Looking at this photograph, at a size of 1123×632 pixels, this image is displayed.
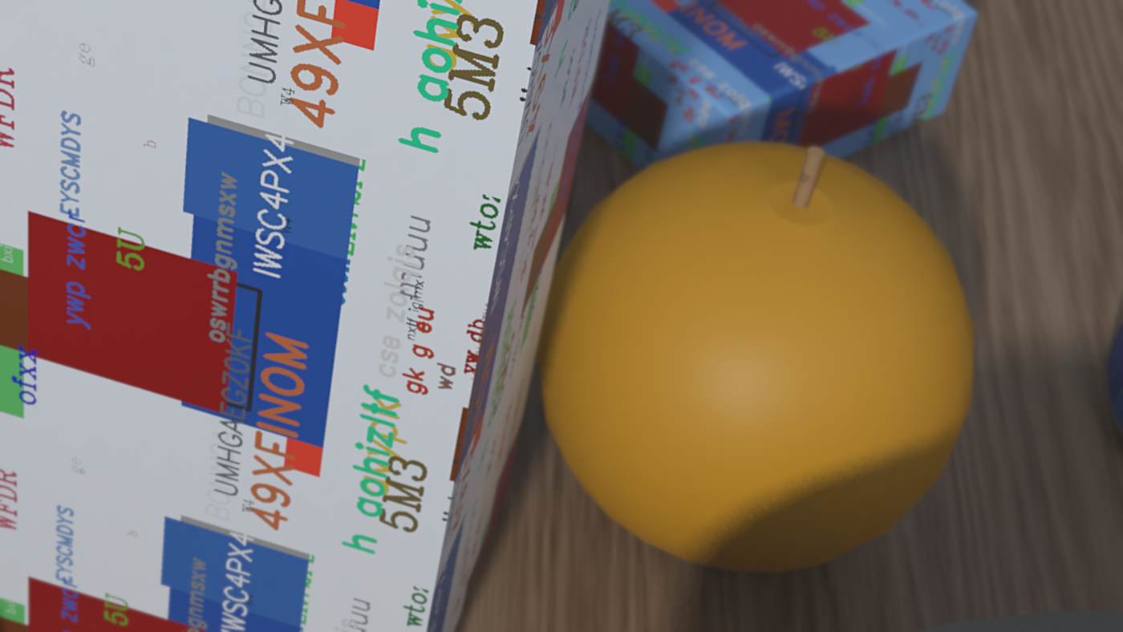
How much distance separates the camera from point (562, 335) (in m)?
0.347

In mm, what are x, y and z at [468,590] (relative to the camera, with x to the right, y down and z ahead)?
(-15, 44, 357)

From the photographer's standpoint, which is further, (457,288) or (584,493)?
(584,493)

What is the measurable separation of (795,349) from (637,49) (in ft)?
0.394

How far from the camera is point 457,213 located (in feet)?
0.852

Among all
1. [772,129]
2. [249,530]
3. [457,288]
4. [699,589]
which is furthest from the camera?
[772,129]

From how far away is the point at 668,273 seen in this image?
1.097 feet

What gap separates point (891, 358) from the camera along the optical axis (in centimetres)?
33.3

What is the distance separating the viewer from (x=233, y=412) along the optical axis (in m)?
0.290

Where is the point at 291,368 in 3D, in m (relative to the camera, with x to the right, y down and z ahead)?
(-0.034, 0.007, 0.283)

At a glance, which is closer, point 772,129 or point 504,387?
point 504,387

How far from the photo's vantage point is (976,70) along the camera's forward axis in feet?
1.610

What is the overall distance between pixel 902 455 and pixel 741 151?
0.178ft

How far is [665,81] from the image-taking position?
0.429 meters

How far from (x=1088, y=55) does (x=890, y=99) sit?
70mm

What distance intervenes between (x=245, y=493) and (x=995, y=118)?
0.234m

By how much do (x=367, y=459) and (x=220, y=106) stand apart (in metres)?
0.055

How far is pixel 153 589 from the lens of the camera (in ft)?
1.043

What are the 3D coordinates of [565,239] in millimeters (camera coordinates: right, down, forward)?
(1, -15, 427)

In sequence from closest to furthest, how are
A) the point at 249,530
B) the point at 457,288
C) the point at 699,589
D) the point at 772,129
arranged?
the point at 457,288 < the point at 249,530 < the point at 699,589 < the point at 772,129

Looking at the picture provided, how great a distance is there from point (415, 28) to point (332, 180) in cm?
2.5

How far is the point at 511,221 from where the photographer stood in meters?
0.267

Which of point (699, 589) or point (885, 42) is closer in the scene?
point (699, 589)
